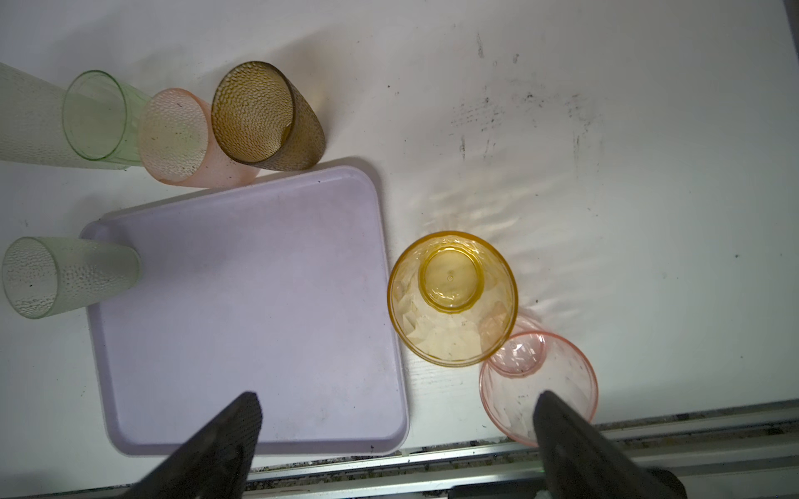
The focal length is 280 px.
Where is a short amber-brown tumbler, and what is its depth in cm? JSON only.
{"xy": [264, 122], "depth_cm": 26.7}
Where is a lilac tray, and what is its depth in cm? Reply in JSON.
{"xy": [254, 307], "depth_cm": 30.8}
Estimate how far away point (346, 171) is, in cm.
27.6
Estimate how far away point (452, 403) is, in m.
0.273
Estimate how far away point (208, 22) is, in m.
0.307
